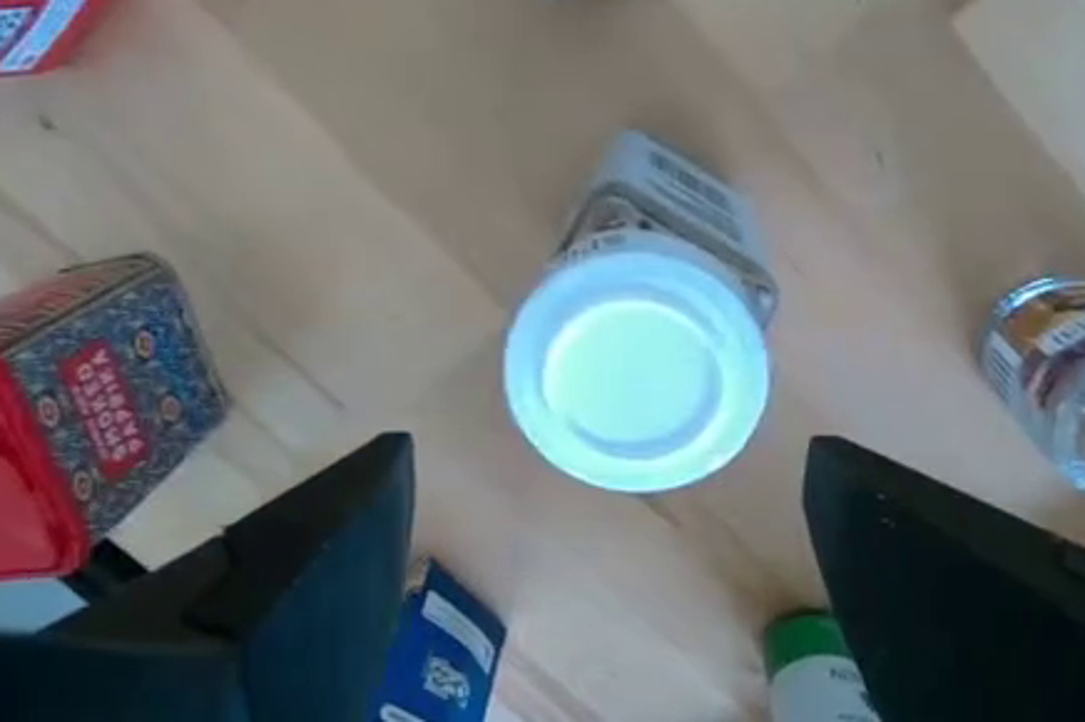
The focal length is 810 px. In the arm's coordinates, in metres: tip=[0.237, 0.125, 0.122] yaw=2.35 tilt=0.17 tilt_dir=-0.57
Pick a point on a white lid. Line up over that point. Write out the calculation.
White lid: at (635, 342)
Where the gripper would land: (634, 378)
Error right in the picture ~ 0.001 m
Error up in the picture ~ 0.006 m
Picture right, in the arm's axes = (cos(yaw), sin(yaw)) = (cos(2.35), sin(2.35)) = (-0.703, 0.711)
Picture up, in the arm's axes = (-sin(yaw), cos(yaw)) = (-0.711, -0.703)
Move = error right * picture right + error up * picture up = 0.001 * (-0.703, 0.711) + 0.006 * (-0.711, -0.703) = (-0.005, -0.004) m
New position = tip + move = (0.237, 0.125) + (-0.005, -0.004) = (0.232, 0.121) m
Distance to move = sqrt((-0.005)**2 + (-0.004)**2) = 0.006 m
Lined up to begin with (within 0.02 m)? 0.006 < 0.02, so yes
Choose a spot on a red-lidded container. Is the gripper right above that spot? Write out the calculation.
Red-lidded container: at (43, 404)
Where the gripper would land: (634, 378)
Error right in the picture ~ -0.149 m
Error up in the picture ~ -0.037 m
Picture right, in the arm's axes = (cos(yaw), sin(yaw)) = (cos(2.35), sin(2.35)) = (-0.703, 0.711)
Picture up, in the arm's axes = (-sin(yaw), cos(yaw)) = (-0.711, -0.703)
Move = error right * picture right + error up * picture up = -0.149 * (-0.703, 0.711) + (-0.037) * (-0.711, -0.703) = (0.131, -0.080) m
New position = tip + move = (0.237, 0.125) + (0.131, -0.080) = (0.368, 0.045) m
Distance to move = sqrt(0.131**2 + (-0.080)**2) = 0.153 m
Lined up (within 0.02 m)? 0.153 >= 0.02, so no
